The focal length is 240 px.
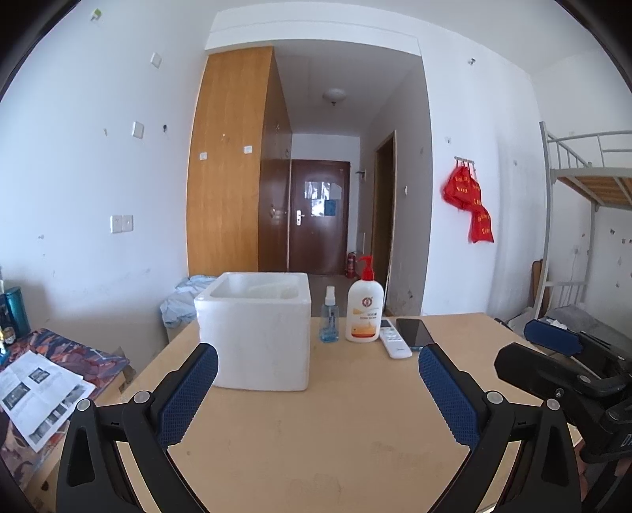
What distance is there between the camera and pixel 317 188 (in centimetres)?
406.9

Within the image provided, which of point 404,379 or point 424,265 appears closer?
point 404,379

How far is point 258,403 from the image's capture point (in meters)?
0.338

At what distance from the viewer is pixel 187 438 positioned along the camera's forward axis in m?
0.240

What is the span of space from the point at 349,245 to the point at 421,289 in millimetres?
2596

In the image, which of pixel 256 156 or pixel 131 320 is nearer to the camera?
pixel 131 320

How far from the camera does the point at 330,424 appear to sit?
0.302 meters

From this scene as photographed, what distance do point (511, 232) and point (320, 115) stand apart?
2.917 metres

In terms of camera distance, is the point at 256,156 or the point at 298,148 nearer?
the point at 256,156

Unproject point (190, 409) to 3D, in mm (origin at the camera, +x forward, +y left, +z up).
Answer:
(75, 50, -53)

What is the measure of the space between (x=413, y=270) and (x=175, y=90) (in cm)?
234.8

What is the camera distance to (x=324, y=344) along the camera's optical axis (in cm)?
53.6

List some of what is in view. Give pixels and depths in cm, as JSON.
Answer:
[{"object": "white lotion pump bottle", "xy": [364, 306], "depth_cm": 52.0}, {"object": "white remote", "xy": [395, 341], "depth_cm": 50.7}, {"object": "small blue spray bottle", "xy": [329, 320], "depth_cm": 53.7}, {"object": "white foam box", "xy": [256, 332], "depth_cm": 33.9}, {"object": "tan table", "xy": [336, 434], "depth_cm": 28.1}, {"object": "black phone", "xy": [415, 332], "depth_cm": 56.7}]

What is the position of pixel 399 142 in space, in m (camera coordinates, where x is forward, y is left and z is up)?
(2.117, -0.841, 1.353)

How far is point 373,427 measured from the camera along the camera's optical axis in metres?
0.292

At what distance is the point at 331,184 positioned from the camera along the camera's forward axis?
4.058 m

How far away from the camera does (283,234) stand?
3.496 meters

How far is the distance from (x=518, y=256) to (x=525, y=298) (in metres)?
0.503
